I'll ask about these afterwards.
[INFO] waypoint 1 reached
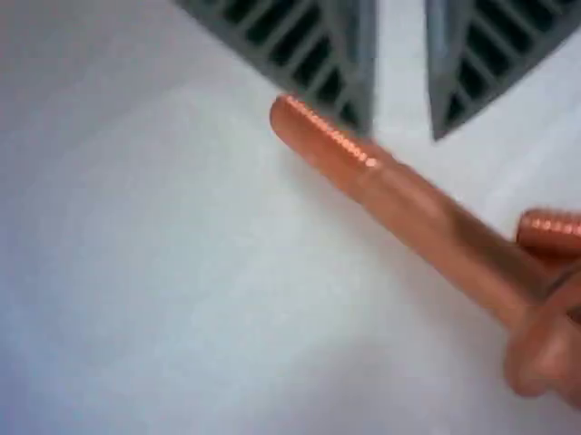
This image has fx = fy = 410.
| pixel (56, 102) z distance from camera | 5.9 inches. |
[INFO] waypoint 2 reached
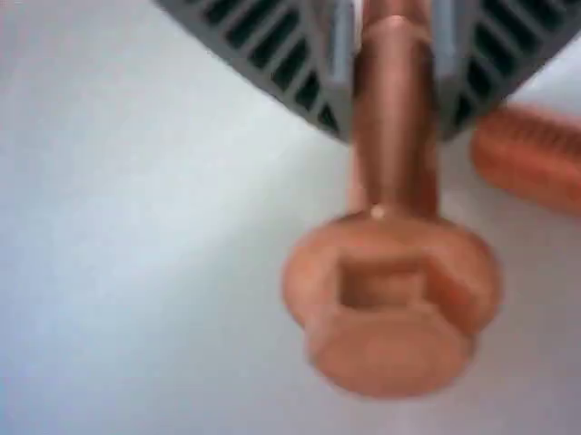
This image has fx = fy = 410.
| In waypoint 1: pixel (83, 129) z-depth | 6.1 inches. |
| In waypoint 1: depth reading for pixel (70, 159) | 6.2 inches. |
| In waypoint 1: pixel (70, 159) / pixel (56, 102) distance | 0.8 inches. |
